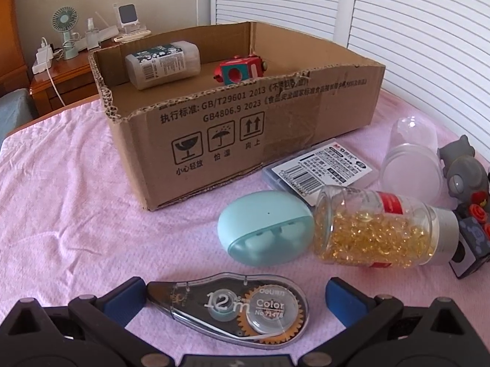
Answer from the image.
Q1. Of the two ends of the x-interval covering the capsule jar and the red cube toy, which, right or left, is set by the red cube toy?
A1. left

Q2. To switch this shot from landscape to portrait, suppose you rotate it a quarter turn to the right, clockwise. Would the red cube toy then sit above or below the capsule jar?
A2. above

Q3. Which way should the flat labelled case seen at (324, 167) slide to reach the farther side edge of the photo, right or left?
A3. left

